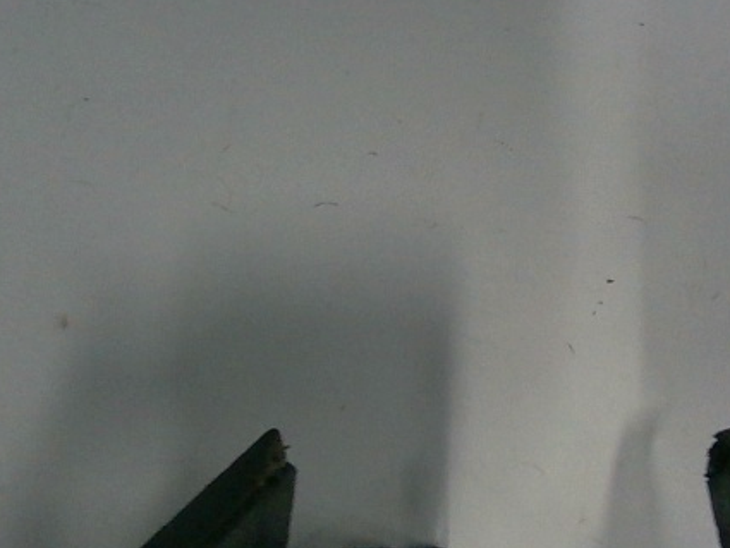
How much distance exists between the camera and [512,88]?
122 millimetres

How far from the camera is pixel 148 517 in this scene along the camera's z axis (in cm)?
11.8

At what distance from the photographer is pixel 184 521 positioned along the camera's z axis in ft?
0.262

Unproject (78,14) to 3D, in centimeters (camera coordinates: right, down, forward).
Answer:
(-4.9, -4.4, 12.5)

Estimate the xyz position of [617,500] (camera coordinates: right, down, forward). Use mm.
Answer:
(44, 39, 115)

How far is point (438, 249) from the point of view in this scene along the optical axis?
120mm

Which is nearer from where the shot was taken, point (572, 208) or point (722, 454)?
point (722, 454)

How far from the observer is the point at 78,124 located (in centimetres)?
12.4

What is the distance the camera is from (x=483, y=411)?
11.7 cm

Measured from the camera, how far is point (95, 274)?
0.121 metres

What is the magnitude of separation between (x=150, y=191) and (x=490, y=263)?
5.9cm

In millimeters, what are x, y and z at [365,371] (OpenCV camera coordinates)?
(0, 17, 118)

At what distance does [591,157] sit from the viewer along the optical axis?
0.396 ft

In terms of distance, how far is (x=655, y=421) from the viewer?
116 mm

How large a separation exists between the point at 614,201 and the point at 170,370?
82 millimetres

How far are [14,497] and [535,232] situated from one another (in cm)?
9.8

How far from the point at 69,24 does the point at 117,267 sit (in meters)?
0.043

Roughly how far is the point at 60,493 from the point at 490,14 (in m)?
0.110

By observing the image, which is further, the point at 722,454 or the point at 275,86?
the point at 275,86

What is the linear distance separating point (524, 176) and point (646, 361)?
0.129 feet
